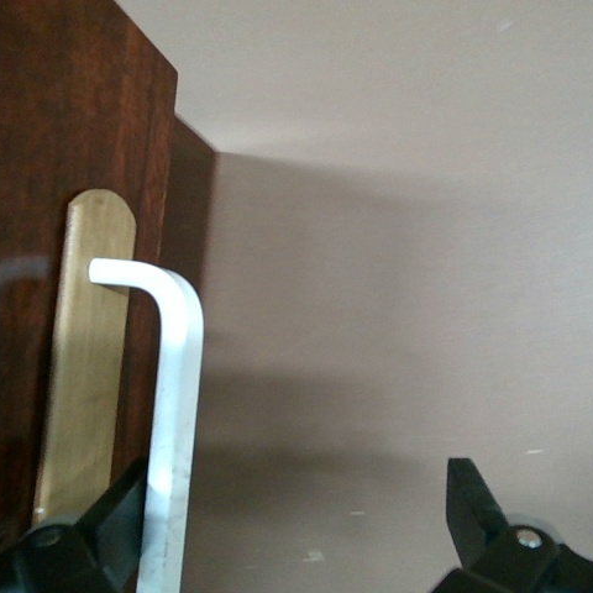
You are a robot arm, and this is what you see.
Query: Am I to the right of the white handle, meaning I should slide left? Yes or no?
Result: Yes.
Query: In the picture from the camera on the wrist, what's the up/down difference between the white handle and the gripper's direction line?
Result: Move 6.7 cm up.
